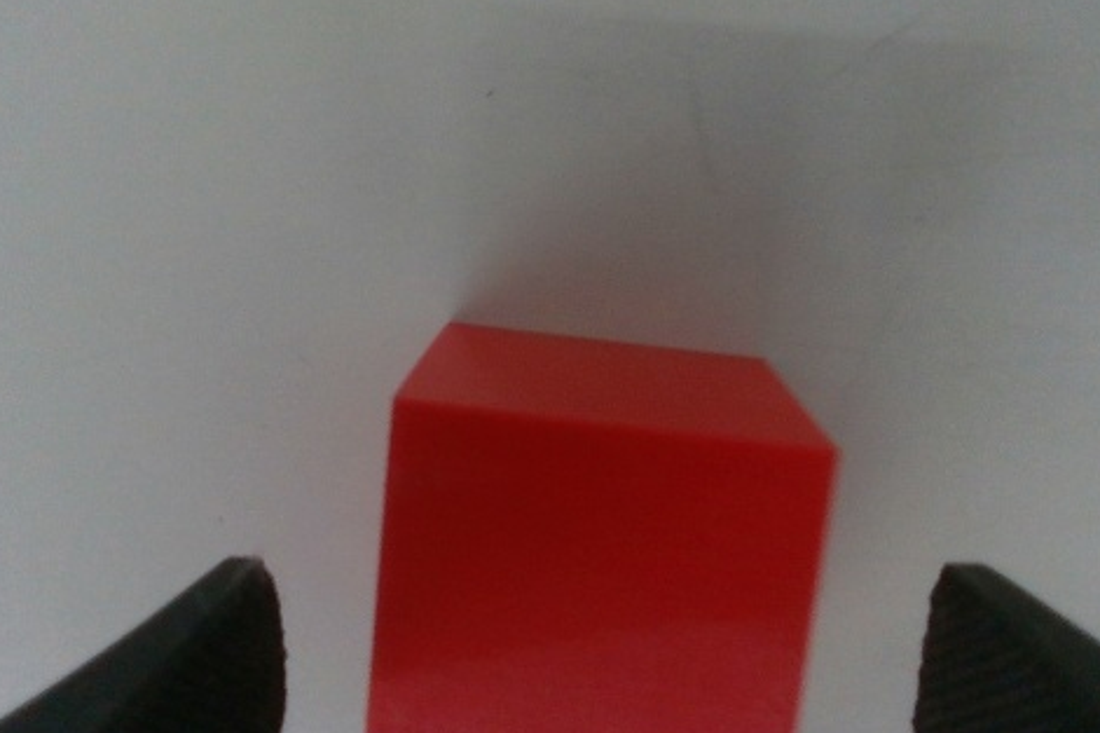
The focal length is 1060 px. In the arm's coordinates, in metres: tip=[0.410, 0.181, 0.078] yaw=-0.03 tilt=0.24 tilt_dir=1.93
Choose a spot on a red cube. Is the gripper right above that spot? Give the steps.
Red cube: pixel (597, 549)
Spot straight below the gripper: (605, 624)
Gap right in the image ≈ 0.000 m
Gap up in the image ≈ 0.009 m
Image right, in the arm's axes = (cos(yaw), sin(yaw)) = (cos(-0.03), sin(-0.03)) = (1.000, -0.030)
Image up, in the arm's axes = (-sin(yaw), cos(yaw)) = (0.030, 1.000)
Move = gap right × image right + gap up × image up = 0.000 × (1.000, -0.030) + 0.009 × (0.030, 1.000) = (0.000, 0.009) m
Target = tip + move = (0.410, 0.181) + (0.000, 0.009) = (0.410, 0.190) m
Distance to move = √(0.000² + 0.009²) = 0.009 m
Lined up (within 0.02 m)? 0.009 < 0.02, so yes
